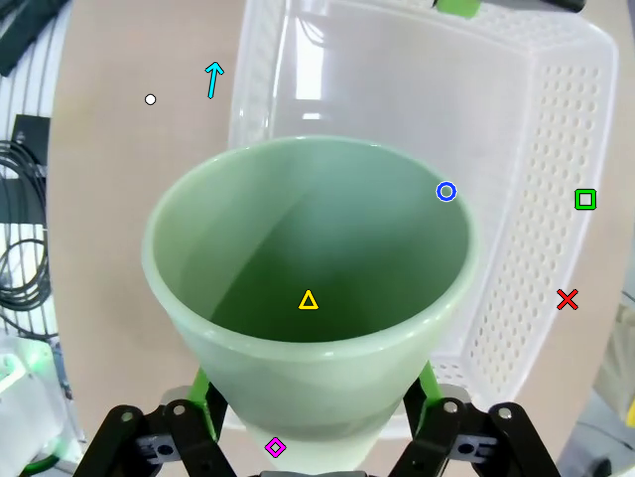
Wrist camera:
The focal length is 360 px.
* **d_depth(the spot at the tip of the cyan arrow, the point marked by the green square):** 5.4 centimeters
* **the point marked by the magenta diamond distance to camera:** 12.0 centimeters
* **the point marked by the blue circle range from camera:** 10.2 centimeters
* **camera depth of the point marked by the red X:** 30.8 centimeters
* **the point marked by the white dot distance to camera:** 23.2 centimeters
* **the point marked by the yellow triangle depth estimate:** 16.4 centimeters
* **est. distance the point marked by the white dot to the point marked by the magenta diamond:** 24.3 centimeters
